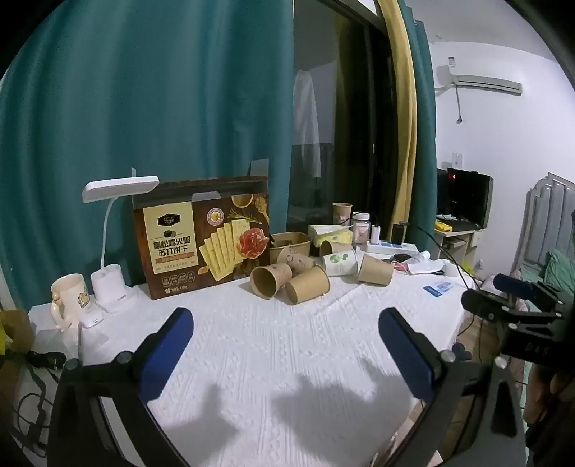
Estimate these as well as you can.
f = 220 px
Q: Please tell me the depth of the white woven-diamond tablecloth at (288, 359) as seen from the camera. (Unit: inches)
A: 12.3 inches
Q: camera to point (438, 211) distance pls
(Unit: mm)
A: 1454 millimeters
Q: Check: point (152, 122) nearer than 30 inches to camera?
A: yes
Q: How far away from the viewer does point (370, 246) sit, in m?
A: 0.715 meters
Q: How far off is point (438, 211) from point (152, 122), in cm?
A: 187.5 centimeters
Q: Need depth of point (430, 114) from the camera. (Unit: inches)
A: 34.5 inches
